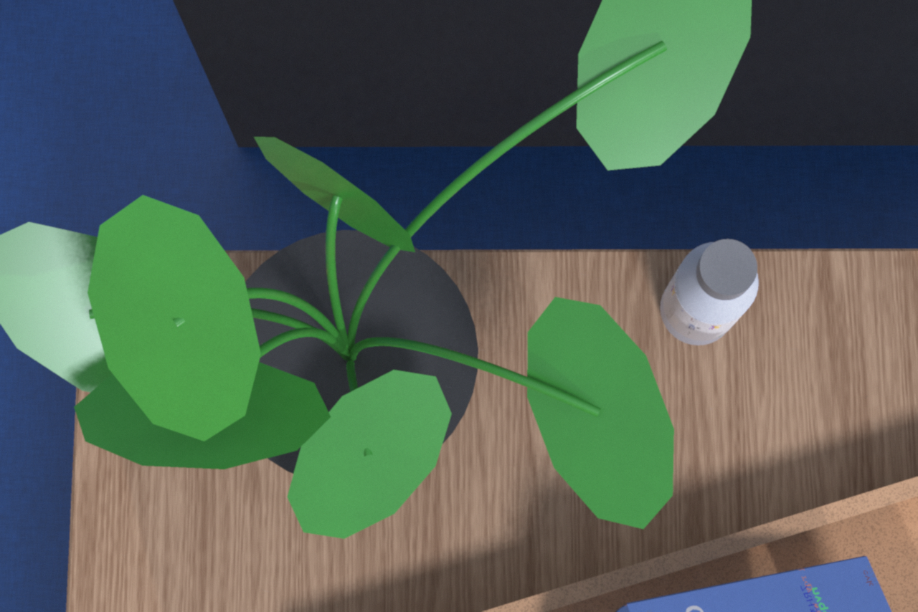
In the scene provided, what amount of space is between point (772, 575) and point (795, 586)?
1.3 cm

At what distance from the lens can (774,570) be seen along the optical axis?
891 mm

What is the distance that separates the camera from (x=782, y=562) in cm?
89.2

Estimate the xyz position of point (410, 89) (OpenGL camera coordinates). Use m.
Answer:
(-0.046, 0.207, -1.508)

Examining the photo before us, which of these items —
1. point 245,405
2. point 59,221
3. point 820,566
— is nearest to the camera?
point 245,405

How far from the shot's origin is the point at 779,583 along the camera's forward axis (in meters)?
0.763

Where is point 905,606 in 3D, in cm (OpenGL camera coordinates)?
(25.1, -16.9, -88.7)

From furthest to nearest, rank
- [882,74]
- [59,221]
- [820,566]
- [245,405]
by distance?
[59,221] → [882,74] → [820,566] → [245,405]

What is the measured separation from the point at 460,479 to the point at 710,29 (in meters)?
0.396

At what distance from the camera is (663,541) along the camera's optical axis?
89.7 cm

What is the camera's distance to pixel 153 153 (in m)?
1.682

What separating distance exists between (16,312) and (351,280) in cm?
21.8

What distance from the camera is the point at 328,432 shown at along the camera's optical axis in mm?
726

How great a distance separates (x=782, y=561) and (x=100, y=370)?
43.3 centimetres

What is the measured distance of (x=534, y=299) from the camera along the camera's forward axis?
92.6 centimetres

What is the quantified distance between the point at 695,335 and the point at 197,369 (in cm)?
40.7

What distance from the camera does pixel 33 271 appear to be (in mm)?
624

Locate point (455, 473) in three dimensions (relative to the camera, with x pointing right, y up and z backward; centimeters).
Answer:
(-0.2, -9.6, -90.5)

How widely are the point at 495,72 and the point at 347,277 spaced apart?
69.2 centimetres

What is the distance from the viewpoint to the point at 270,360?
0.798 metres

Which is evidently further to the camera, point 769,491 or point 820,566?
point 769,491

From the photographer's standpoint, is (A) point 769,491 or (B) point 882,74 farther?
(B) point 882,74
